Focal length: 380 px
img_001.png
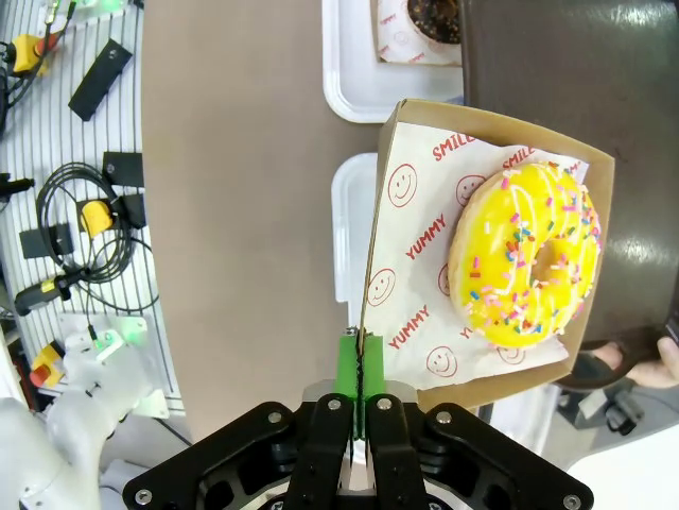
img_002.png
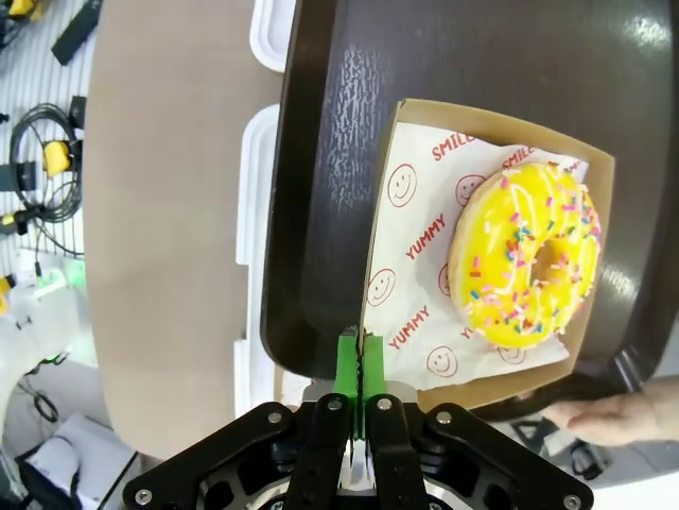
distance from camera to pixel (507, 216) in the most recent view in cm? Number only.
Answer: 14.1
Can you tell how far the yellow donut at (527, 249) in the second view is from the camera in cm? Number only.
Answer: 14.5
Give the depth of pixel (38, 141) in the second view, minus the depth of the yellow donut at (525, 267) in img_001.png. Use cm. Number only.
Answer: 42.7
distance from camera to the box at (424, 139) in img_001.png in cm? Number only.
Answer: 15.2
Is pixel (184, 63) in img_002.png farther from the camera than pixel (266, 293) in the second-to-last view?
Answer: No.
